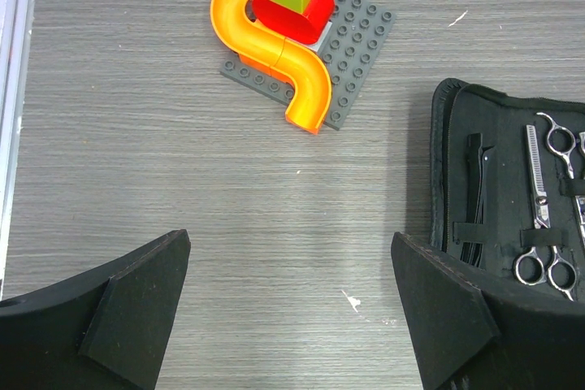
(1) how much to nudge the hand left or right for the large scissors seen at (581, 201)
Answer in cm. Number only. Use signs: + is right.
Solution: 25.9
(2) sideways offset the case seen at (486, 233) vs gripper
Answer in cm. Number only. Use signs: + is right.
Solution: 16.0
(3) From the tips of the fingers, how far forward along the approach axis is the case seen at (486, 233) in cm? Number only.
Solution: 7.9
